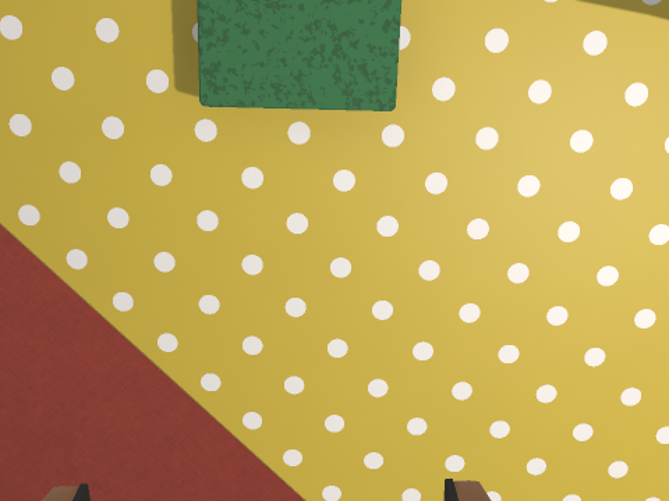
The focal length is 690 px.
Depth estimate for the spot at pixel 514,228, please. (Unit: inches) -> About 17.9 inches
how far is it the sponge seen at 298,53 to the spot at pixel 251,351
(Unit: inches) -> About 8.1 inches
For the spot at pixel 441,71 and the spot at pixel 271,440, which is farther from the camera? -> The spot at pixel 271,440
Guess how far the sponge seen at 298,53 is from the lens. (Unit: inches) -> About 15.2 inches
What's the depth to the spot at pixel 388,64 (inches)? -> About 15.3 inches
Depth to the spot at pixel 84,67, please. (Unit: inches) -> About 16.6 inches
